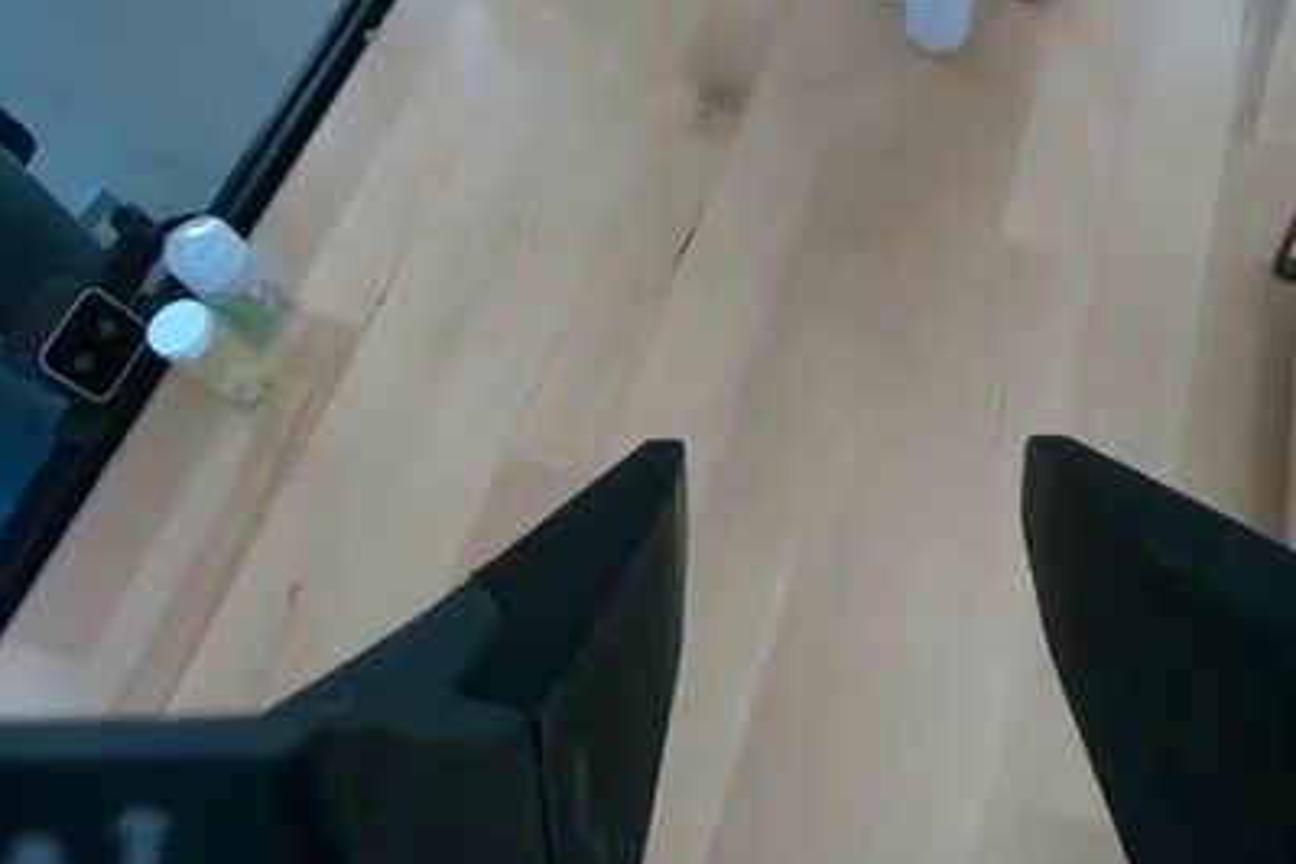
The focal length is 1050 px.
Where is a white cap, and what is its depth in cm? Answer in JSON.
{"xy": [203, 251], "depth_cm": 47.9}
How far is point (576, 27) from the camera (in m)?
0.60
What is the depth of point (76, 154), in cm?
169.9
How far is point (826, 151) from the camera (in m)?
0.54
